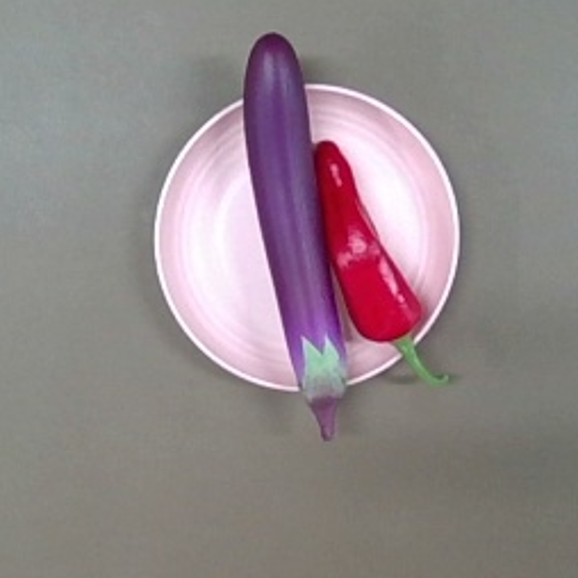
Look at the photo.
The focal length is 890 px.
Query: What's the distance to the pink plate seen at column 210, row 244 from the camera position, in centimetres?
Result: 58.7 cm.
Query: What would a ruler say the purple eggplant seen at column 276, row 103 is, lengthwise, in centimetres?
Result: That's around 25.4 cm.
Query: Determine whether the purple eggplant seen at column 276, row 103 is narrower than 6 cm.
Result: Yes
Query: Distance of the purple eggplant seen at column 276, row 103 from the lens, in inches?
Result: Roughly 20.5 in from the viewpoint.
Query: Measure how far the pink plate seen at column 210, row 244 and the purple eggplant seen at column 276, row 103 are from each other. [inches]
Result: roughly 4.3 in
